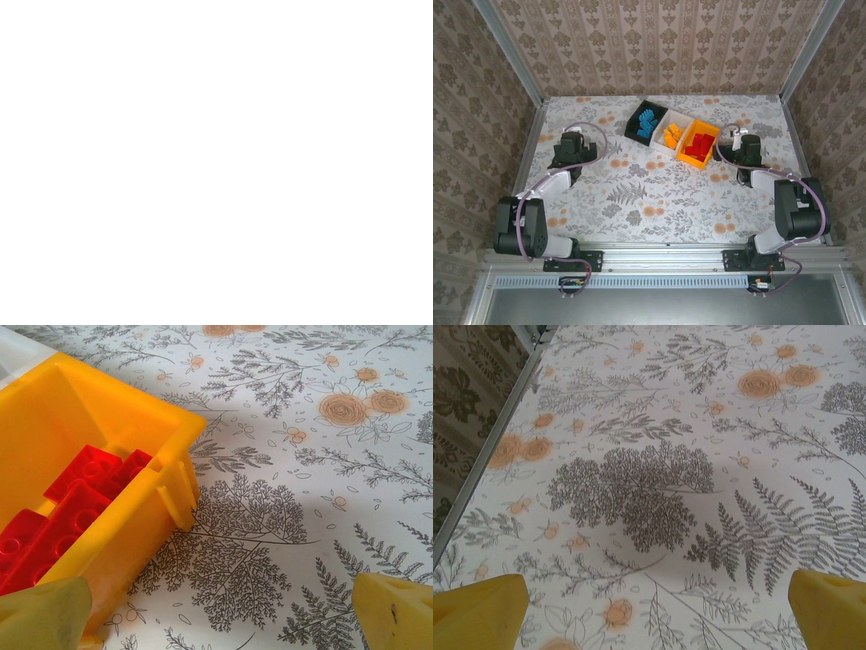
Query: Measure the gap from the fingertips to the white bin at pixel (13,352). Answer in cm. No need to be exact. Spell it out.
Result: twenty-three centimetres
Query: Which side would I find the orange-yellow bin at pixel (121,406) on relative to my fingers, left or right?
Result: left
Query: Along the approach direction, how far must the gripper still advance to reach the orange-yellow bin at pixel (121,406), in cm? No need to be exact. Spell it out.
Result: nine centimetres
